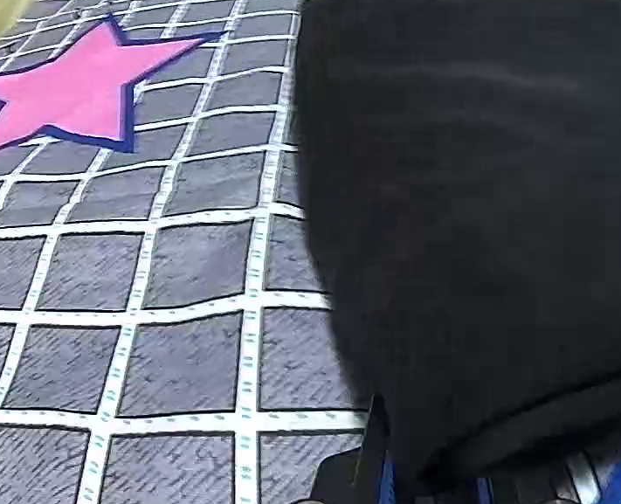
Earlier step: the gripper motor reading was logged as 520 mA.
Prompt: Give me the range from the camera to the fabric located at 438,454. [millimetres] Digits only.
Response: 99

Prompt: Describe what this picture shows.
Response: A large piece of dark material hangs near the gripper, above a patterned cloth with crossing lines and a star shape on it.

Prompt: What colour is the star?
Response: The star is pink with a dark blue edge.

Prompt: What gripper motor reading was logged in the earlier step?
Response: 520 mA

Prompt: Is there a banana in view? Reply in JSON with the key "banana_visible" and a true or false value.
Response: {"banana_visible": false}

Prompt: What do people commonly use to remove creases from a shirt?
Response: A clothes iron

